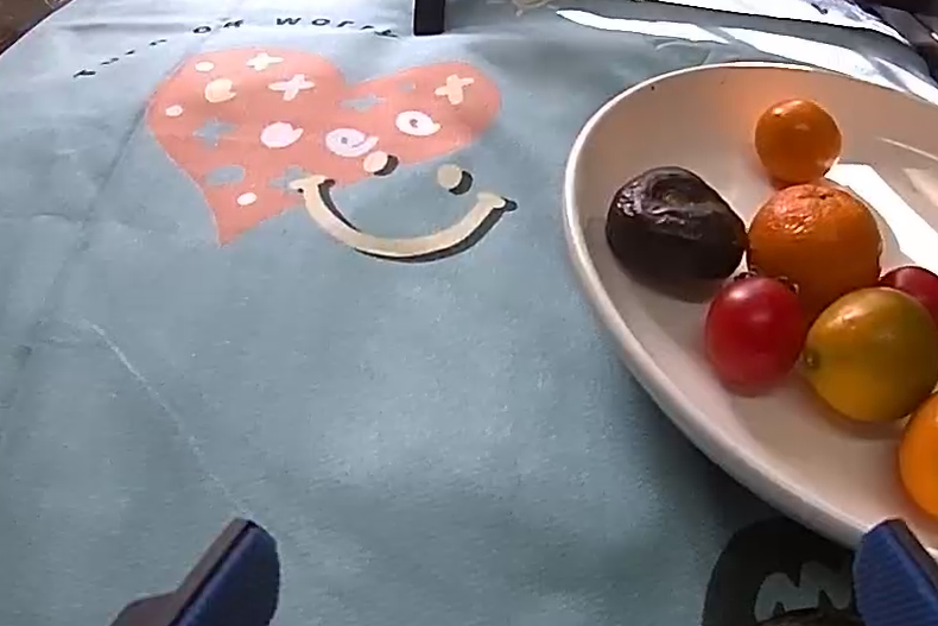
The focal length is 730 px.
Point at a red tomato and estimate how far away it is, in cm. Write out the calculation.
Location: (758, 322)
Edges: (756, 276), (756, 392)
Size in pixels = 392 - 276 = 116 px
True size ~ 3.3 cm
Depth = focal length * true size / size in pixels = 730 * 3.3 / 116 = 20.8 cm
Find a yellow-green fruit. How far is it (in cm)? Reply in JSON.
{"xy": [870, 360], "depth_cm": 18.5}
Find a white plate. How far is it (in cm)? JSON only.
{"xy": [936, 177], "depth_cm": 31.2}
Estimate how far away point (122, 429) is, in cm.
17.5
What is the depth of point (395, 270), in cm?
23.6
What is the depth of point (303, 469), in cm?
17.9
